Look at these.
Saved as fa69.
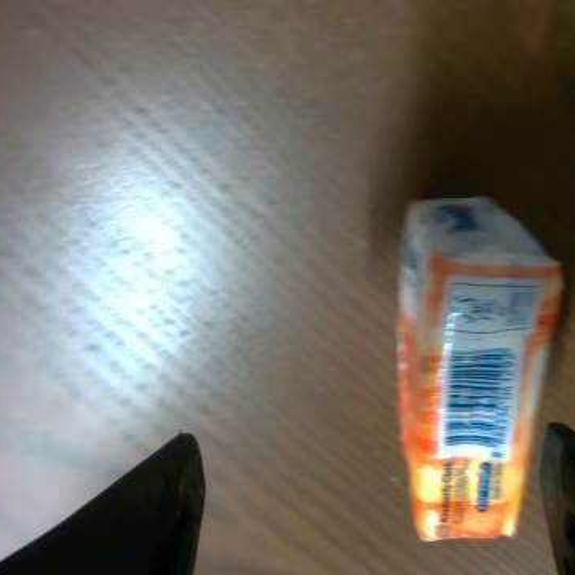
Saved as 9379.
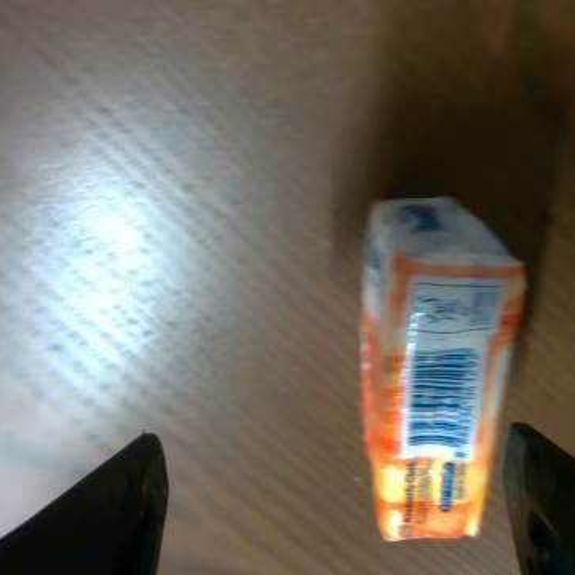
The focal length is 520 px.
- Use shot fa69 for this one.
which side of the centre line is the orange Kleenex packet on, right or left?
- right
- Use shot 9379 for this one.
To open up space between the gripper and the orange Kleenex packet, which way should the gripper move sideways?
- left
